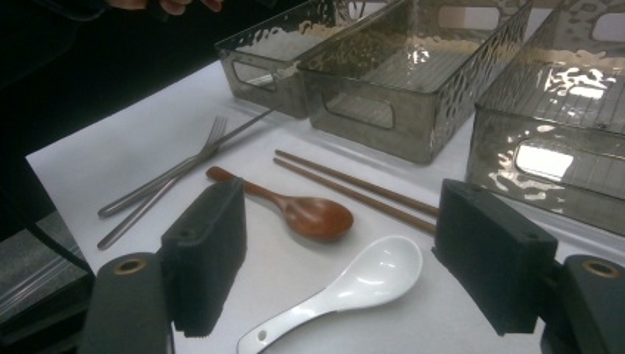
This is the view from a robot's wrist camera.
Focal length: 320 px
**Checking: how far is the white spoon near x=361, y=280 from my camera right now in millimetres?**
About 216 mm from the camera.

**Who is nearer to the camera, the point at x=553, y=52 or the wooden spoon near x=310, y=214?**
The wooden spoon near x=310, y=214, by the look of it.

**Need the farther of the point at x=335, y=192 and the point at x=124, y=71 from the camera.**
It would be the point at x=124, y=71.

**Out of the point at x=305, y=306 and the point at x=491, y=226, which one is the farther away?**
The point at x=305, y=306, I'd say.

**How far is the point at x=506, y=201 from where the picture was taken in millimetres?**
The point at x=506, y=201 sits about 254 mm away.

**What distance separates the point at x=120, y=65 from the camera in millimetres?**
That's 925 mm.

